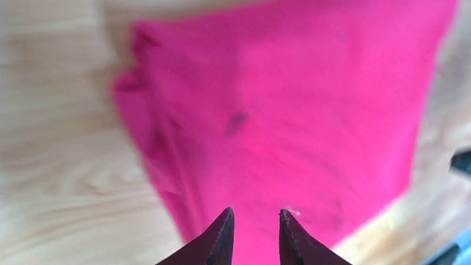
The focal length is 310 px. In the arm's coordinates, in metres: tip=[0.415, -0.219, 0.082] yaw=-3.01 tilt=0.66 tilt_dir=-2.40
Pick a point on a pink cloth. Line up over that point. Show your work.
Pink cloth: at (276, 104)
Going straight down, the gripper lands at: (208, 171)
Error right in the picture ~ 0.048 m
Error up in the picture ~ 0.036 m
Picture right, in the arm's axes = (cos(yaw), sin(yaw)) = (cos(-3.01), sin(-3.01)) = (-0.991, -0.131)
Picture up, in the arm's axes = (-sin(yaw), cos(yaw)) = (0.131, -0.991)
Move = error right * picture right + error up * picture up = 0.048 * (-0.991, -0.131) + 0.036 * (0.131, -0.991) = (-0.043, -0.042) m
New position = tip + move = (0.415, -0.219) + (-0.043, -0.042) = (0.372, -0.261) m
Length of the move = sqrt((-0.043)**2 + (-0.042)**2) = 0.060 m
Lined up to begin with (within 0.02 m)? 0.060 >= 0.02, so no
